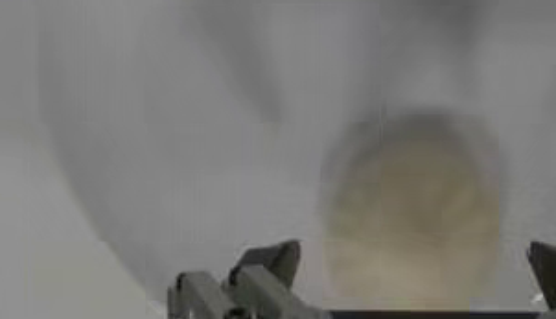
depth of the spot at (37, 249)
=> 0.310 meters.
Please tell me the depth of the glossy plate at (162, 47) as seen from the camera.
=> 0.288 meters.
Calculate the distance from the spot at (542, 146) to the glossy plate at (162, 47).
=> 0.187 meters.
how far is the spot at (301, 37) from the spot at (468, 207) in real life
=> 0.115 meters.
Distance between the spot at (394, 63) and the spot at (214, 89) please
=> 0.085 meters.
